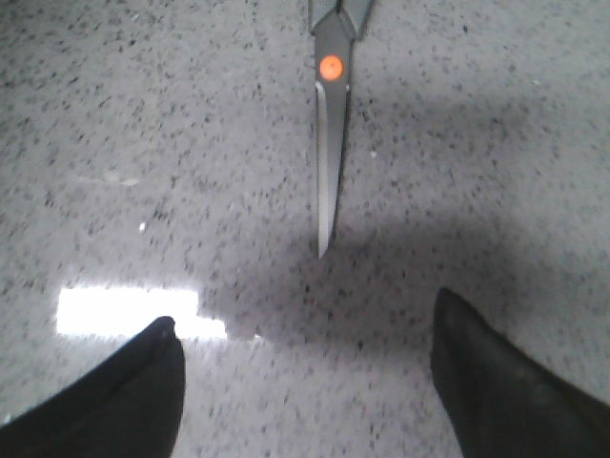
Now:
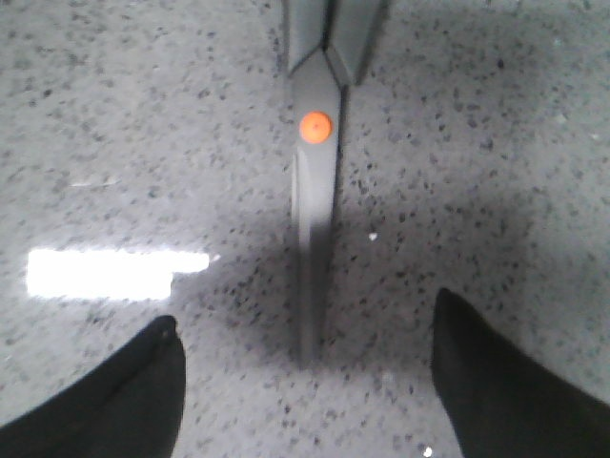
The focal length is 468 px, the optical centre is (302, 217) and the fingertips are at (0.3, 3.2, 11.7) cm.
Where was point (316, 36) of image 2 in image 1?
[333, 2]
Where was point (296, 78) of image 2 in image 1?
[318, 33]
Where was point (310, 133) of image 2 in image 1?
[327, 70]
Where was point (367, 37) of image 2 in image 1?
[368, 4]
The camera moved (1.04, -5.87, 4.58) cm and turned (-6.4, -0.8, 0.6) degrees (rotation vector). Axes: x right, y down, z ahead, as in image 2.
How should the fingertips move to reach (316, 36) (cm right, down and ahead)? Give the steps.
In image 1: (333, 2)
Lens distortion: small
Without the rotation = (333, 2) rotated by (6.4, 0.8, -0.6) degrees = (339, -66)
Shift in y = -66 − 36 = -102 px
Pixels from centre = -66 − 217 = -283 px
Depth = (focal length × move down − pixels from centre × move ahead) ÷ shift = (468 × (-5.87) − (-283) × 4.58) ÷ (-102) = (-2747.16 − (-1296.14)) ÷ (-102) = -1451.02 ÷ (-102) = 14.2 cm
Right of the camera = (x − centre x) × depth ÷ focal length = (316 − 302) × 14.2 ÷ 468 = 0.4 cm
Down from the camera = (y − centre y) × depth ÷ focal length = (36 − 217) × 14.2 ÷ 468 = -5.5 cm
From the fingertips = (right, down, depth) − fingertips = (0.4, -5.5, 14.2) − (0.3, 3.2, 11.7) = (0.1, -8.7, 2.5) cm
Between the fingers? no
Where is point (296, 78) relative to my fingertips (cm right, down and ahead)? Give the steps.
In image 1: (318, 33)
Lens distortion: small
Without the rotation = (318, 33) rotated by (6.4, 0.8, -0.6) degrees = (323, -31)
Shift in y = -31 − 78 = -109 px
Pixels from centre = -31 − 217 = -248 px
Depth = (focal length × move down − pixels from centre × move ahead) ÷ shift = (468 × (-5.87) − (-248) × 4.58) ÷ (-109) = (-2747.16 − (-1135.84)) ÷ (-109) = -1611.32 ÷ (-109) = 14.8 cm
Right of the camera = (x − centre x) × depth ÷ focal length = (296 − 302) × 14.8 ÷ 468 = -0.2 cm
Down from the camera = (y − centre y) × depth ÷ focal length = (78 − 217) × 14.8 ÷ 468 = -4.4 cm
From the fingertips = (right, down, depth) − fingertips = (-0.2, -4.4, 14.8) − (0.3, 3.2, 11.7) = (-0.5, -7.6, 3.1) cm
Between the fingers? no
